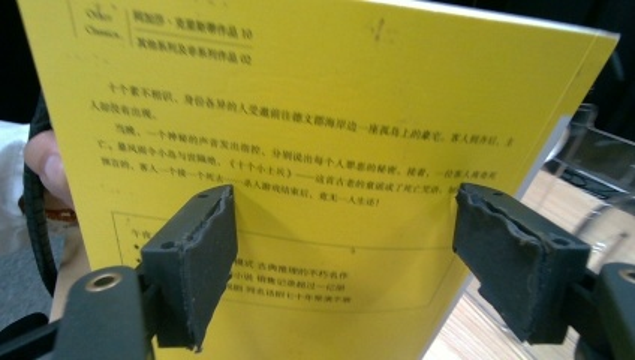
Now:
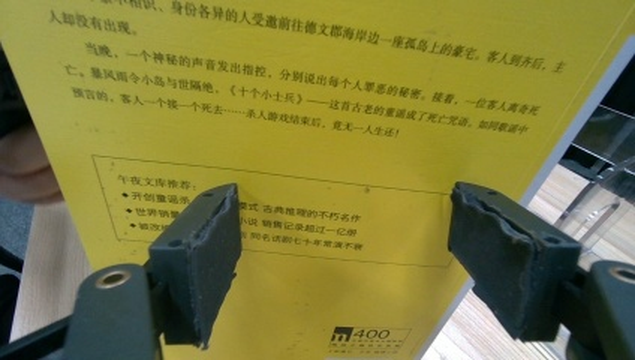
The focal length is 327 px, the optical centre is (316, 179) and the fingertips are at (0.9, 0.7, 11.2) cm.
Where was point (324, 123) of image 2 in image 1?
[311, 194]
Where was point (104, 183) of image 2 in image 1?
[119, 236]
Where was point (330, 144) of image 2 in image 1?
[317, 212]
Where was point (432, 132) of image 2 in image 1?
[408, 200]
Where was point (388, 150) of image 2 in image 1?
[370, 217]
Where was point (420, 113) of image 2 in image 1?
[396, 185]
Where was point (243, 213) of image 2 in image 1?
[239, 268]
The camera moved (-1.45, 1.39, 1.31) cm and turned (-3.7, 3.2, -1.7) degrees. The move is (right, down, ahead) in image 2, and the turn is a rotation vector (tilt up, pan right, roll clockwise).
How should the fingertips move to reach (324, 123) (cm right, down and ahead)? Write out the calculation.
Match in image 1: (311, 194)
Lens distortion: small
Without the rotation = (311, 194) rotated by (3.7, -3.2, 1.7) degrees = (293, 172)
Shift in y = 172 - 123 = 49 px
Pixels from centre = 172 - 179 = -7 px
Depth = (focal length · move down - pixels from centre · move ahead) / shift = (327 · 1.39 - (-7) · 1.31) / 49 = (454.53 - (-9.17)) / 49 = 463.7 / 49 = 9.5 cm
Right of the camera = (x - centre x) · depth / focal length = (324 - 316) · 9.5 / 327 = 0.2 cm
Down from the camera = (y - centre y) · depth / focal length = (123 - 179) · 9.5 / 327 = -1.6 cm
Offset = (right, down, depth) - fingertips = (0.2, -1.6, 9.5) - (0.9, 0.7, 11.2) = (-0.7, -2.3, -1.7) cm
Between the fingers? no
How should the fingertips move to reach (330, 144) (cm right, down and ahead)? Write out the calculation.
Match in image 1: (317, 212)
Lens distortion: small
Without the rotation = (317, 212) rotated by (3.7, -3.2, 1.7) degrees = (298, 191)
Shift in y = 191 - 144 = 47 px
Pixels from centre = 191 - 179 = 12 px
Depth = (focal length · move down - pixels from centre · move ahead) / shift = (327 · 1.39 - 12 · 1.31) / 47 = (454.53 - 15.72) / 47 = 438.81 / 47 = 9.3 cm
Right of the camera = (x - centre x) · depth / focal length = (330 - 316) · 9.3 / 327 = 0.4 cm
Down from the camera = (y - centre y) · depth / focal length = (144 - 179) · 9.3 / 327 = -1.0 cm
Offset = (right, down, depth) - fingertips = (0.4, -1.0, 9.3) - (0.9, 0.7, 11.2) = (-0.5, -1.7, -1.9) cm
Between the fingers? no
